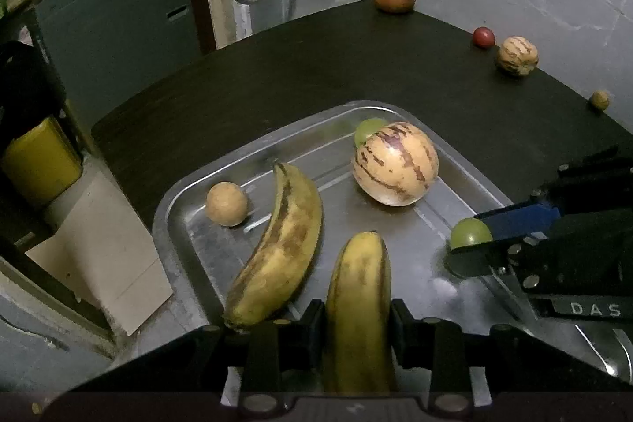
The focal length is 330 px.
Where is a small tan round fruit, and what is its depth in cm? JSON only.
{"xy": [227, 204], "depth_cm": 18.3}
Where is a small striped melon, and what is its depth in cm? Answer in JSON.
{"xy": [517, 55], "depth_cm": 31.4}
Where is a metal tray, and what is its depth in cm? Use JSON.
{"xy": [185, 205], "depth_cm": 19.7}
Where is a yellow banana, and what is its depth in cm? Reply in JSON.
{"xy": [359, 276], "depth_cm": 14.6}
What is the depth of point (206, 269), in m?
0.184
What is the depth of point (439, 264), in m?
0.200
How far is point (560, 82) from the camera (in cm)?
36.8
